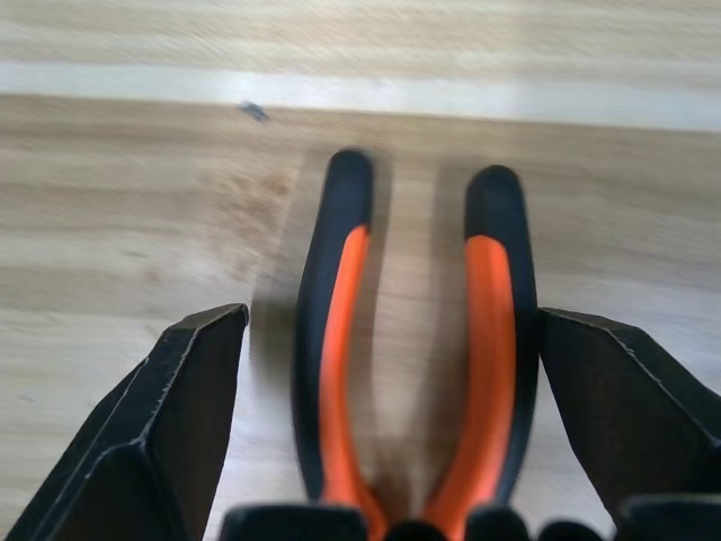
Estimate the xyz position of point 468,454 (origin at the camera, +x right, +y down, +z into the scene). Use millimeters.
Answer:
(23, 38, 91)

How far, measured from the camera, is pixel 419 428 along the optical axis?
0.347 ft

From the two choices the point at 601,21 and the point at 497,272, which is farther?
the point at 601,21

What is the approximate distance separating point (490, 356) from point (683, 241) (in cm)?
6.3

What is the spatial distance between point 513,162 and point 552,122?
0.049ft

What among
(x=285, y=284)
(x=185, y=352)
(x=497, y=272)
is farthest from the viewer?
(x=285, y=284)

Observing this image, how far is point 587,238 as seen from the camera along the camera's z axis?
112 mm

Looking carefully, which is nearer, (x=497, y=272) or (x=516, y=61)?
(x=497, y=272)

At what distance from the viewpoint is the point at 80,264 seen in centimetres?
11.4

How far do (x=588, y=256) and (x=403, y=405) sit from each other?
0.06 metres

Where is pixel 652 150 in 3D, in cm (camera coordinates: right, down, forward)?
(7.7, -3.1, 11.4)

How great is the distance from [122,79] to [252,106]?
3.7 cm

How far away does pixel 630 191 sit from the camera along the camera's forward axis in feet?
0.37

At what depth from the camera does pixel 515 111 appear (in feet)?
0.39

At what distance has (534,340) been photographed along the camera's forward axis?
9.3cm

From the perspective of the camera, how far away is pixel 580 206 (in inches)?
4.44

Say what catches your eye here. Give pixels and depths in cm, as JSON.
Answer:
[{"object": "pliers", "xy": [489, 371], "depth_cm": 9.1}]

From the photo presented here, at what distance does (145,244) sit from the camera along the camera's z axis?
115mm
